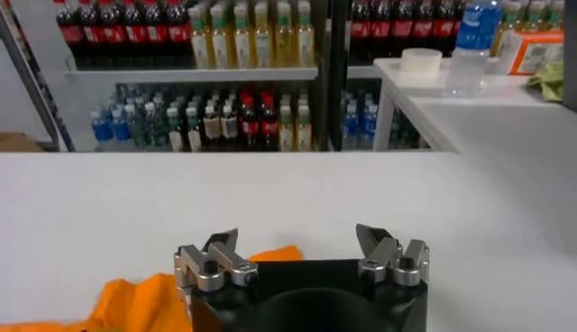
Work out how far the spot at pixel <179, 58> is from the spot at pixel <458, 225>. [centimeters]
approx 103.3 centimeters
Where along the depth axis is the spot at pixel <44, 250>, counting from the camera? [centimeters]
Roughly 26.4 centimeters.
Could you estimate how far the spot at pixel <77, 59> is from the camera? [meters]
1.037 meters or so.
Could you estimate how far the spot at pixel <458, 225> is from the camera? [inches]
It's about 11.3 inches away.
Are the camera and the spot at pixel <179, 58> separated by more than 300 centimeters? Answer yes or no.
no
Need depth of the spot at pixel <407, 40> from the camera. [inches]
39.6 inches or so.
